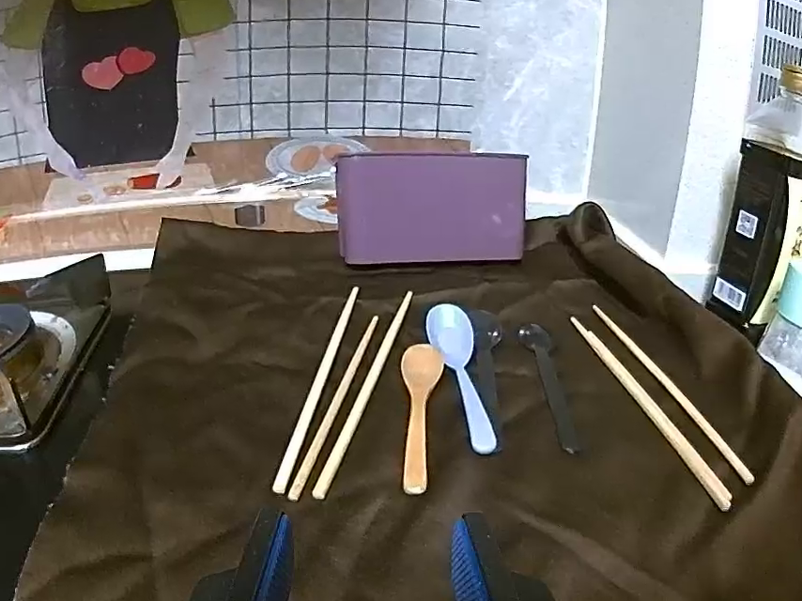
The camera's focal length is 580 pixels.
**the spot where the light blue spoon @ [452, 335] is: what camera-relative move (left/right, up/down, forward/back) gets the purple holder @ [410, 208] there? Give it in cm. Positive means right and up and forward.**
2.3, -12.6, -9.5

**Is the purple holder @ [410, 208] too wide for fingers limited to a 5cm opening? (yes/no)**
Yes

